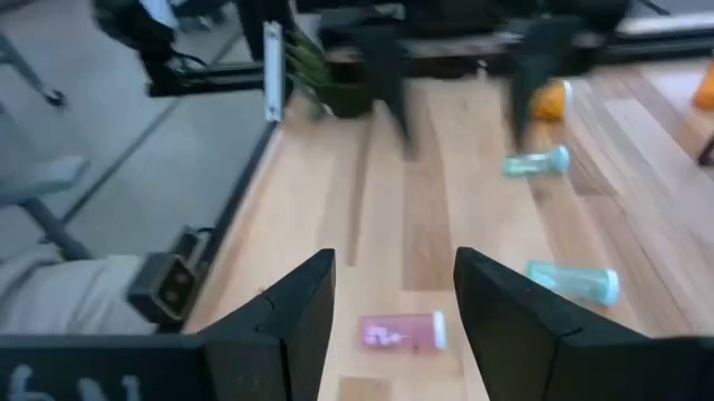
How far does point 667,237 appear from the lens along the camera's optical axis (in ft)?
1.043

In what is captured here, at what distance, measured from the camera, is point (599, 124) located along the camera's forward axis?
0.448 meters

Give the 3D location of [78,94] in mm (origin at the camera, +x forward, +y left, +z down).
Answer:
(2870, 2273, -874)

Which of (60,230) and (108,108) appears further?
(108,108)

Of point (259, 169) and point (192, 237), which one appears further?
point (259, 169)

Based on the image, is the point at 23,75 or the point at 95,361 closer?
the point at 95,361

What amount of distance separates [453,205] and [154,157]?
2147 mm

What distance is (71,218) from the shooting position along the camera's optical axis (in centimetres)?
175.9

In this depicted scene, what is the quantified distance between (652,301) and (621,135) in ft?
0.766

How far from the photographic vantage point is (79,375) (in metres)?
0.037

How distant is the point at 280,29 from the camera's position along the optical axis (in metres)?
0.547

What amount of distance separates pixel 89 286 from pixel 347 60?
0.604 meters

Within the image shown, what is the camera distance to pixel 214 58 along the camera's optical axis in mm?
3105

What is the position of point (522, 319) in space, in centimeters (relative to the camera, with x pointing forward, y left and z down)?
(6.7, -3.0, 2.2)

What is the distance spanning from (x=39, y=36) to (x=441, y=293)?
5.369 metres

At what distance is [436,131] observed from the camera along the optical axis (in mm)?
479

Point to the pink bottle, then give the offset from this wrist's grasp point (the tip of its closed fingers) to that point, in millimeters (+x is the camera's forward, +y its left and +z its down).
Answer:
(404, 332), offset (170, -22, 82)

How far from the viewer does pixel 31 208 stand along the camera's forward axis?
69.9 centimetres
